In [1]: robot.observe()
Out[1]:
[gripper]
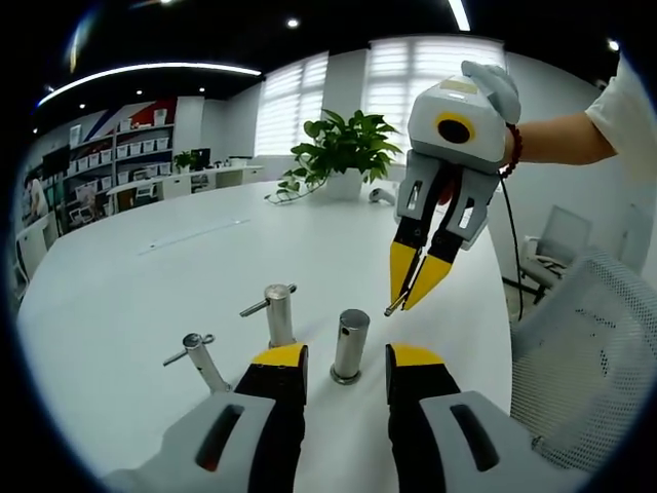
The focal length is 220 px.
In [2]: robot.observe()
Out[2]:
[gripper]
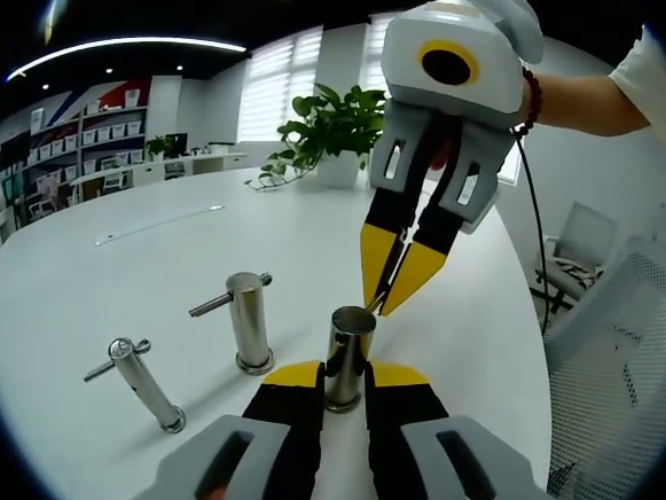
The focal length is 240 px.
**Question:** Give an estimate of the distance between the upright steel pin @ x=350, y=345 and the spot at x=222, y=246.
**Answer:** 25.9cm

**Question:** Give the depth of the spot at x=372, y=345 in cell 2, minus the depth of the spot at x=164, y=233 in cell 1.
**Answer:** -20.9cm

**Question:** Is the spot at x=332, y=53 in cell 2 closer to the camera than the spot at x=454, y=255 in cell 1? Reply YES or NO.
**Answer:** NO

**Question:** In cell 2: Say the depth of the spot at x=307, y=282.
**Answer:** 24.3cm

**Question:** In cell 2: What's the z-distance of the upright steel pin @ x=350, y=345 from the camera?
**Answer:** 9.5cm

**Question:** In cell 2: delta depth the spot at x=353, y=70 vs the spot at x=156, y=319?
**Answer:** 203.5cm

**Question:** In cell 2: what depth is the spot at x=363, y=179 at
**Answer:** 106.7cm

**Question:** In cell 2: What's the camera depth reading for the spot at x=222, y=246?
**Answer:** 29.8cm

